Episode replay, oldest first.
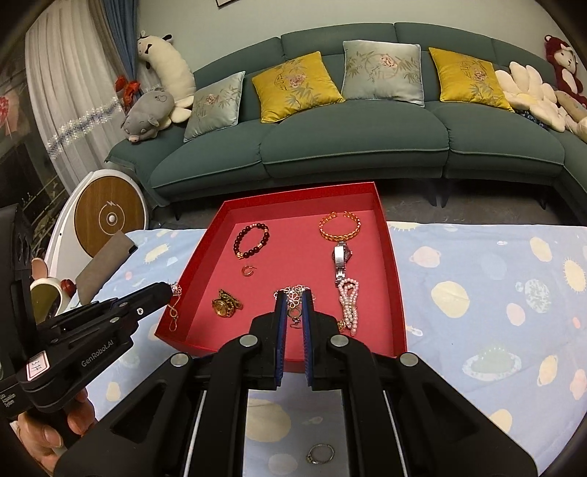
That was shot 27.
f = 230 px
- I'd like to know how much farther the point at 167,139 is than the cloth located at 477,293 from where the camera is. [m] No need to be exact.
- about 0.95 metres
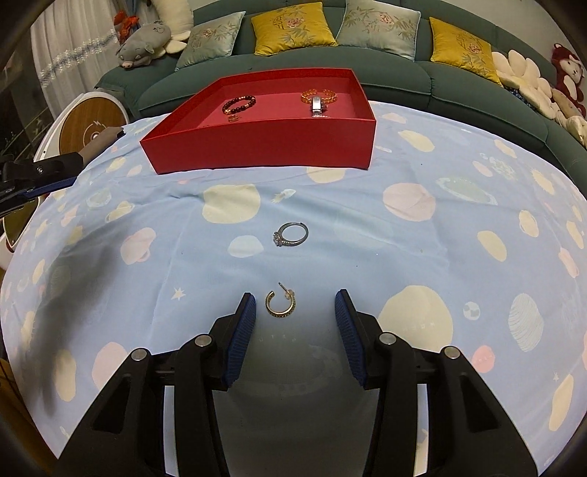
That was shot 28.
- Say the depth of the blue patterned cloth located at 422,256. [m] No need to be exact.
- about 0.13 metres
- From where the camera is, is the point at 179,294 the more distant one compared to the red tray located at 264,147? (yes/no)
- no
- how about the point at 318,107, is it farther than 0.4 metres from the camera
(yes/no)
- no
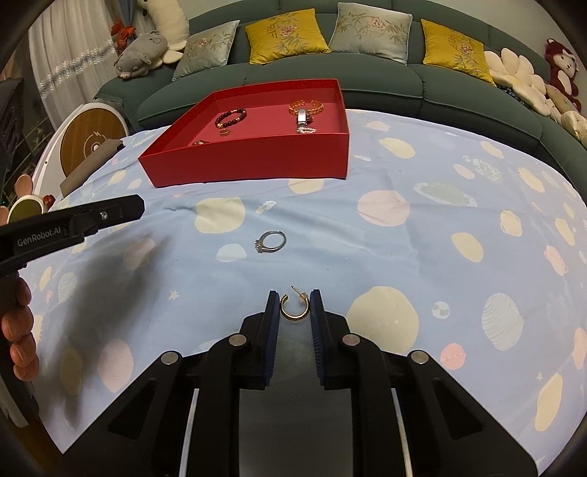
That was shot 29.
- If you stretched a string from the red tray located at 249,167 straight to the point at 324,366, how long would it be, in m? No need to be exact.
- about 0.19 metres
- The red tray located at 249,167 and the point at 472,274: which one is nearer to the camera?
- the point at 472,274
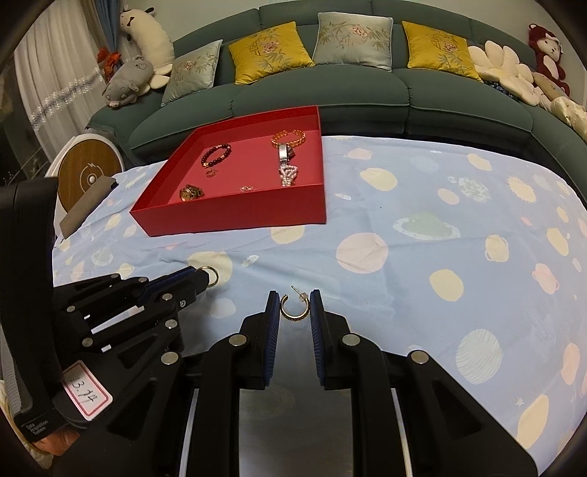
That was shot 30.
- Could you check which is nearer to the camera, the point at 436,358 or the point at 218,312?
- the point at 436,358
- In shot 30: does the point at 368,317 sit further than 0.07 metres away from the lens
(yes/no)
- yes
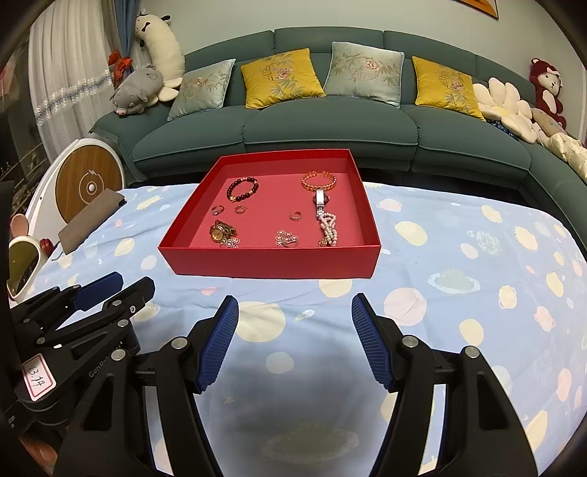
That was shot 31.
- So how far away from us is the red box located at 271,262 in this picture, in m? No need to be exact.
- about 0.22 metres
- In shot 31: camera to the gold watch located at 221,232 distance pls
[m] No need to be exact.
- about 0.29 metres
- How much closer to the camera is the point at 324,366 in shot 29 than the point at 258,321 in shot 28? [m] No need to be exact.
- 0.05 metres
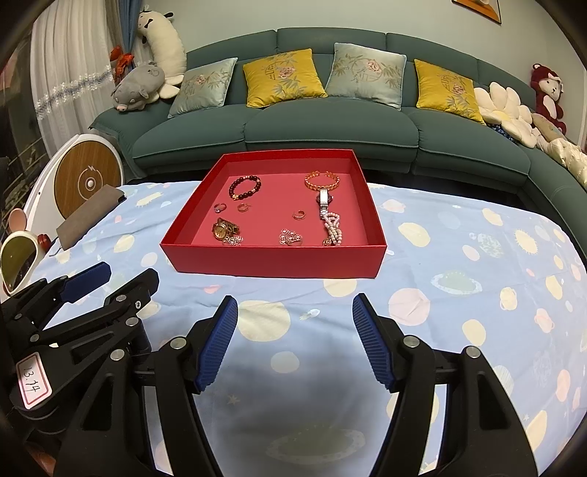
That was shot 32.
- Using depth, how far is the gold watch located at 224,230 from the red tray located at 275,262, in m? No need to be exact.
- about 0.10 metres
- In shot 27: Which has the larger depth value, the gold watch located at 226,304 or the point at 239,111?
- the point at 239,111
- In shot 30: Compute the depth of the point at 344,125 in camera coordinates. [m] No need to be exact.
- about 0.78 metres
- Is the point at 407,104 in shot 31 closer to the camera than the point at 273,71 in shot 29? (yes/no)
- no
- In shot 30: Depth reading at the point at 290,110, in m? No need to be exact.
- about 0.35 metres
